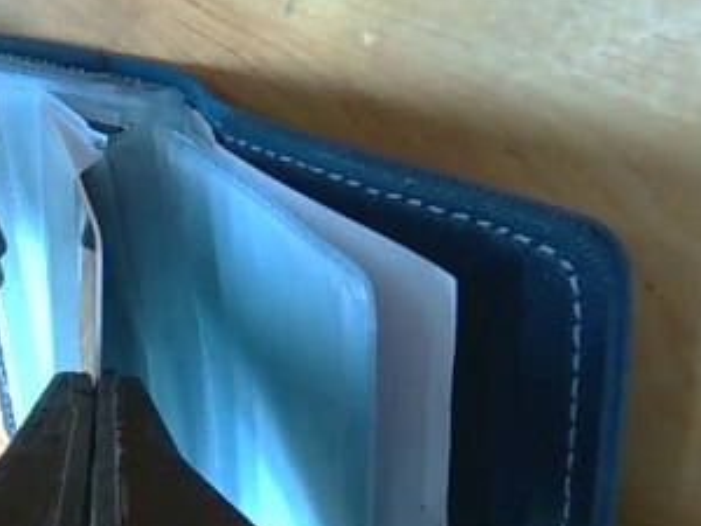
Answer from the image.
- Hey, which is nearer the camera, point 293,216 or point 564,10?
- point 564,10
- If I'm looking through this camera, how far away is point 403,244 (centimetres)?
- roughly 12.9 centimeters
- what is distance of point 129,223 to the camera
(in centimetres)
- roughly 16.0 centimeters
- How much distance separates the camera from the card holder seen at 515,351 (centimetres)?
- roughly 12.4 centimeters
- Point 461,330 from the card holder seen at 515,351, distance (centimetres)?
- roughly 0.7 centimeters
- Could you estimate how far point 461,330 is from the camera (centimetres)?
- roughly 12.8 centimeters
